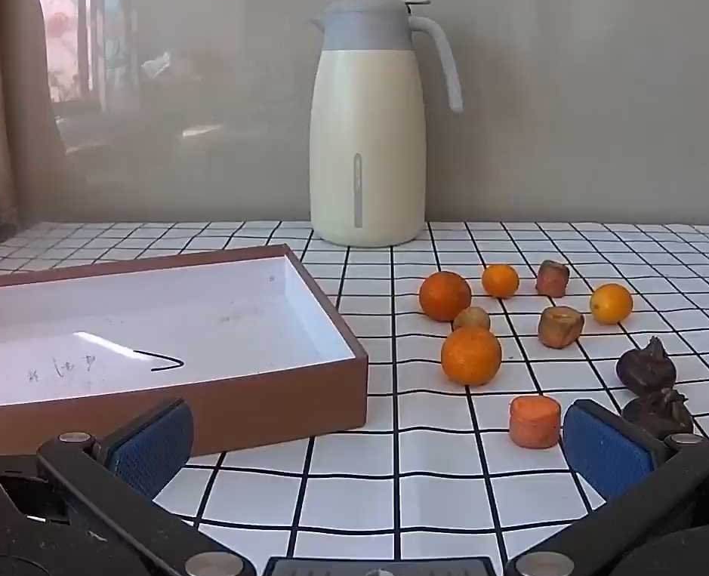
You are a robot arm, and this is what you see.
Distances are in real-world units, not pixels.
distance between the spot at pixel <681, 35> and the spot at pixel <248, 224>: 0.647 metres
nearer to lens (the spot at pixel <528, 499> / the spot at pixel <248, 224>): the spot at pixel <528, 499>
depth offset the spot at pixel <681, 35> relative to the spot at pixel <661, 460>: 0.539 metres
larger camera distance the spot at pixel <409, 146> or the spot at pixel <333, 501>: the spot at pixel <409, 146>
the spot at pixel <528, 499> to the spot at pixel <596, 58> straight line: 0.613 metres
sensor-to-spot at pixel <596, 58> distance: 0.654 metres
direct distance the spot at pixel <661, 460>–the spot at pixel <409, 146>: 0.544 metres
